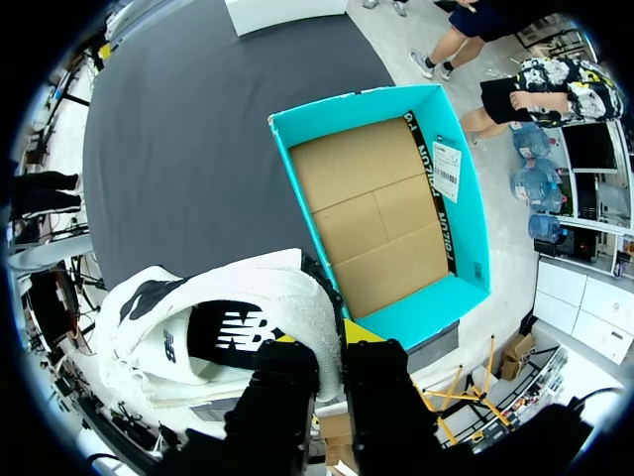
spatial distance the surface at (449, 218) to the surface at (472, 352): 210.3 centimetres
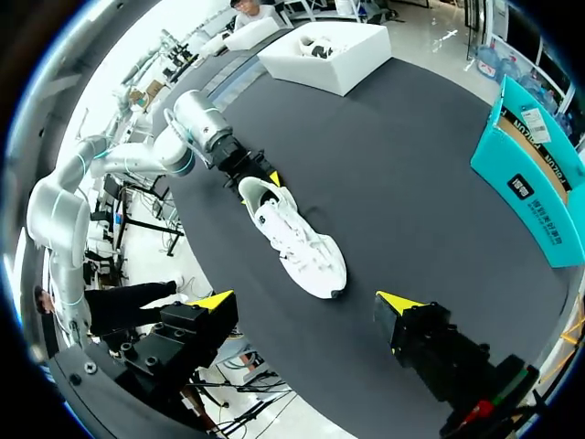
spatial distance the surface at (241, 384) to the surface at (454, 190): 185.3 centimetres
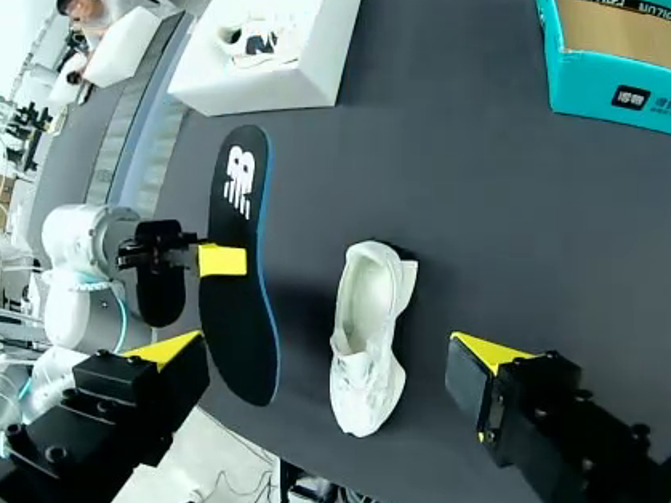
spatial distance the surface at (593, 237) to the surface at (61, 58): 460.9 centimetres
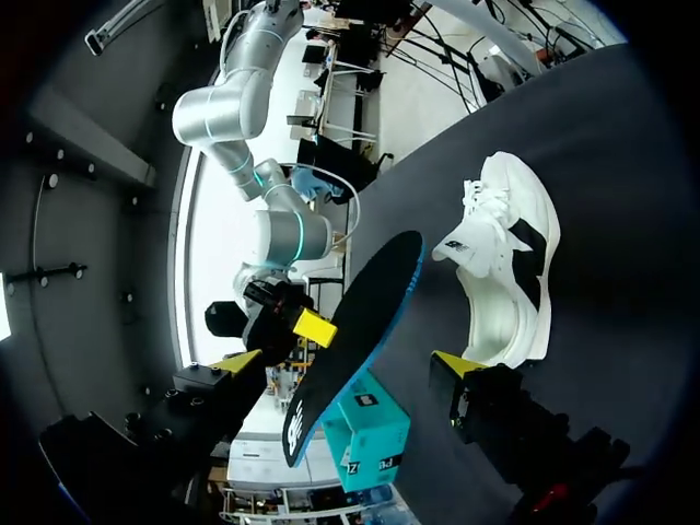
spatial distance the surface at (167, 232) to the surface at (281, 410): 324.6 centimetres
